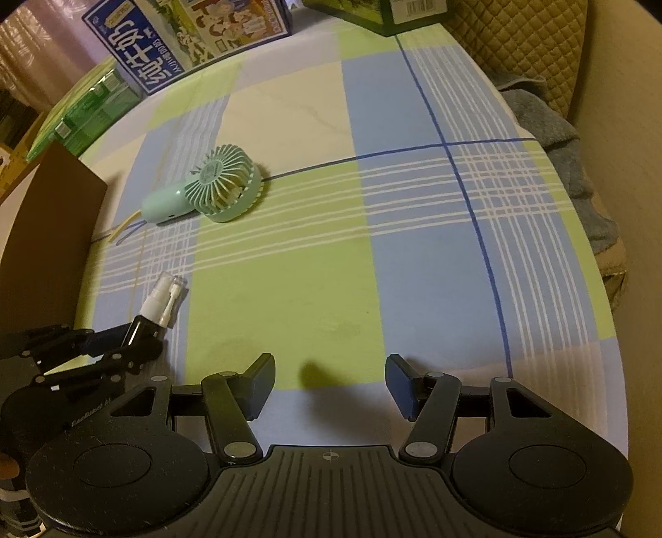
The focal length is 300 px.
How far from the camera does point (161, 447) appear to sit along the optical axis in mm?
52

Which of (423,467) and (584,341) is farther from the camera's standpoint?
(584,341)

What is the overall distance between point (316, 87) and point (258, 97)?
0.072 m

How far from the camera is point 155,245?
0.272m

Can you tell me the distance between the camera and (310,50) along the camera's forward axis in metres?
0.329

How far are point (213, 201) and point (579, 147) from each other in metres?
0.664

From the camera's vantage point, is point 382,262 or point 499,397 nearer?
point 499,397

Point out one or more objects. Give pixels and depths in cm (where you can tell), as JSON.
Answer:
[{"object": "grey towel", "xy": [554, 137], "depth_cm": 41.7}, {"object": "fan", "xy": [207, 192], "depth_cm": 23.0}, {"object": "dark green carton", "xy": [384, 12]}]

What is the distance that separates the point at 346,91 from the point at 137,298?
296mm

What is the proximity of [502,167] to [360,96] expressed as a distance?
15.8 cm

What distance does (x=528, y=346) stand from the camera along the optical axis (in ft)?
0.536

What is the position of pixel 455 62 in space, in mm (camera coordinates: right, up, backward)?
(142, 253, -262)

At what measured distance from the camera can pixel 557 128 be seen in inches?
16.17

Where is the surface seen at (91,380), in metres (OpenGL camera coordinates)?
(-0.147, -0.058, -0.142)

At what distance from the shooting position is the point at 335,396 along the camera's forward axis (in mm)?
184

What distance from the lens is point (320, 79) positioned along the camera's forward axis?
29.7 cm

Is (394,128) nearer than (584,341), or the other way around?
(584,341)

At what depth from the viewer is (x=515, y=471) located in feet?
0.147
